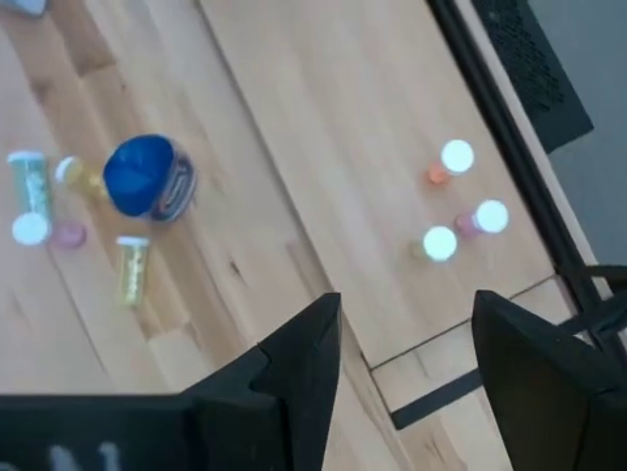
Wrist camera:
If the small bottle @ (132, 244) were nudged away from the picture's centre line, which way would it travel, right or left?
Answer:
Left.
After rotating the picture half a turn, is the small bottle @ (132, 244) on the left or right of the round white cap @ (30, 226)?
Answer:
Left.
If the camera panned left, would the round white cap @ (30, 226)'s distance from the centre of the view grow?
Answer:
No.
